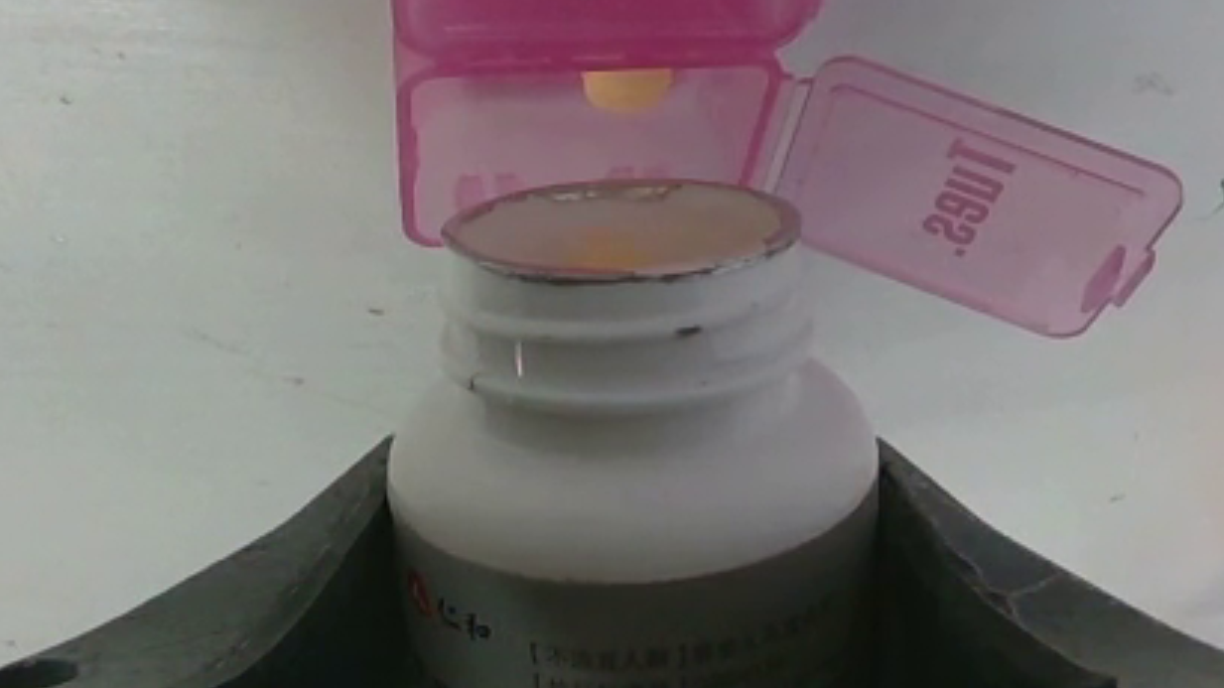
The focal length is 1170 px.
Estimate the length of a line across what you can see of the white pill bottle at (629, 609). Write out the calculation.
Actual span: about 4.4 cm
Opposite edges: (406, 609), (868, 609)
Span in pixels = 868 - 406 = 462 px
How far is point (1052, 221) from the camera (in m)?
0.118
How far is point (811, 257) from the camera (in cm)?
17.8
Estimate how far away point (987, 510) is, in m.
0.281
